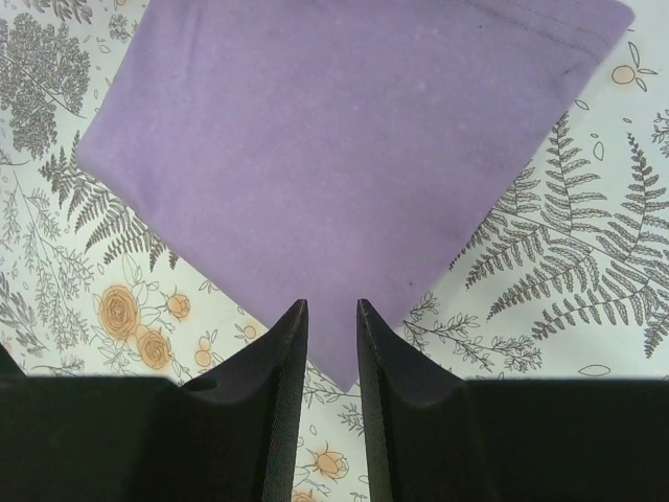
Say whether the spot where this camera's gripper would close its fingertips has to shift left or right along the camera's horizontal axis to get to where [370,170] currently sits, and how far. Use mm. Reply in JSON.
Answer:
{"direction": "right", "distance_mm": 20}

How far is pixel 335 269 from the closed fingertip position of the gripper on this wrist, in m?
0.07

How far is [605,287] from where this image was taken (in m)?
0.18

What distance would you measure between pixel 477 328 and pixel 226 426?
0.18m

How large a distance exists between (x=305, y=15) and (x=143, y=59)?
4.49 inches

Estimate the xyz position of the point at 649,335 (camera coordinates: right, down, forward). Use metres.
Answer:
(0.137, 0.035, 0.177)

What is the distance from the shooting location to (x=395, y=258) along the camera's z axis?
0.21 metres

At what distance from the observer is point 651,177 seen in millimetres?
175

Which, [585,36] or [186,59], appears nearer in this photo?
[585,36]

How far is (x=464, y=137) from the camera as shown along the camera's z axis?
0.666ft

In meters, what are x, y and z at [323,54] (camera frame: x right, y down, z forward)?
(-0.006, -0.108, 0.220)

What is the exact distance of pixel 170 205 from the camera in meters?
0.26

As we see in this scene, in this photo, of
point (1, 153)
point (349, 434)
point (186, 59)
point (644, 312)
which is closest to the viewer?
point (644, 312)

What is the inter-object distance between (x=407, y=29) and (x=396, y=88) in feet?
0.10

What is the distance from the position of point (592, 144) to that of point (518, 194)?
0.120 feet

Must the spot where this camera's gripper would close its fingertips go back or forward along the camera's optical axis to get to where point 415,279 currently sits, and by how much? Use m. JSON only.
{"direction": "forward", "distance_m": 0.060}

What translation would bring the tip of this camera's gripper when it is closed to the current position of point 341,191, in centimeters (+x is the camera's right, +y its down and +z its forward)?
(0.5, -5.3, 6.9)

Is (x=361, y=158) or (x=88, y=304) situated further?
(x=88, y=304)

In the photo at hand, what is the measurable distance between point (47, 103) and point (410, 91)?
0.943ft

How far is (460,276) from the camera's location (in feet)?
0.68

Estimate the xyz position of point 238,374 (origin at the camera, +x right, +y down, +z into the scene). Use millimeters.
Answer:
(-19, 24, 82)

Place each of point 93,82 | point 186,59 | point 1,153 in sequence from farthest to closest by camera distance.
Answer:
1. point 1,153
2. point 93,82
3. point 186,59

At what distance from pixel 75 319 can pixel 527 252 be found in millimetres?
319

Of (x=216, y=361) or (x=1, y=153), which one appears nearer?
(x=216, y=361)

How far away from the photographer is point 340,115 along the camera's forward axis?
21.8 centimetres

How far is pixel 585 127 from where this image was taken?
0.18 m

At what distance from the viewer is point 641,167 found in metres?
0.18
